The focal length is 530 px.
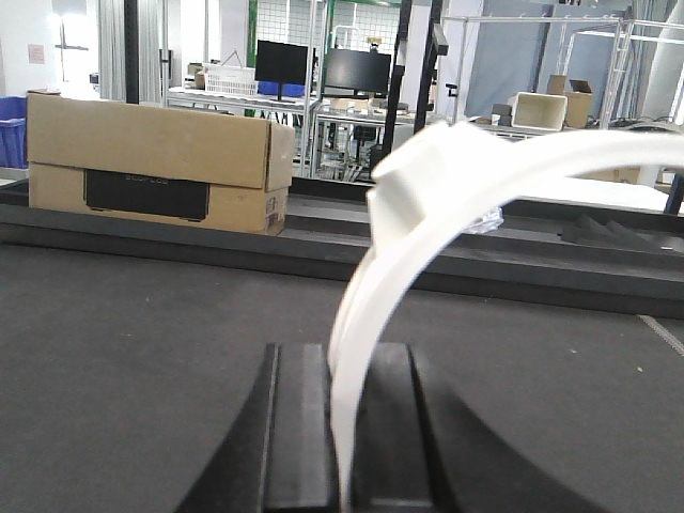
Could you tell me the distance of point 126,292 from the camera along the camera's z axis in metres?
0.891

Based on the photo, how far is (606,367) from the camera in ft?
2.629

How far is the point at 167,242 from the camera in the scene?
40.12 inches

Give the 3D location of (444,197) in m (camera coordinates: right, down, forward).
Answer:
(0.018, -0.008, 0.095)

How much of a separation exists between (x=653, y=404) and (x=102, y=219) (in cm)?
95.5

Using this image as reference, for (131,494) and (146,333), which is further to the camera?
(146,333)

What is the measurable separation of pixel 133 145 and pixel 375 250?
0.988 meters

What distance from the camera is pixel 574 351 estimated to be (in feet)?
2.753

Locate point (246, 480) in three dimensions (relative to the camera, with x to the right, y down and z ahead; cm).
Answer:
(-1.3, 3.2, 7.1)

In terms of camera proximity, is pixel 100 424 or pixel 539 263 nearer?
pixel 100 424

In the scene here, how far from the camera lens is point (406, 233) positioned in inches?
3.85

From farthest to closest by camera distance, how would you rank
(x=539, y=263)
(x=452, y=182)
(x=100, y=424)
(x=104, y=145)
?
(x=539, y=263) > (x=104, y=145) > (x=100, y=424) > (x=452, y=182)

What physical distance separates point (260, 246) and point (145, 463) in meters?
0.509

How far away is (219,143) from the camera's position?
979mm

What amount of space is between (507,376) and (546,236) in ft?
3.404

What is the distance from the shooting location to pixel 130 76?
1895 millimetres

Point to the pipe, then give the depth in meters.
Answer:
(422, 198), 0.098 meters

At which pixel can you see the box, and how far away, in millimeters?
(150, 161), 995 millimeters

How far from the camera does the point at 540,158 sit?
90 millimetres
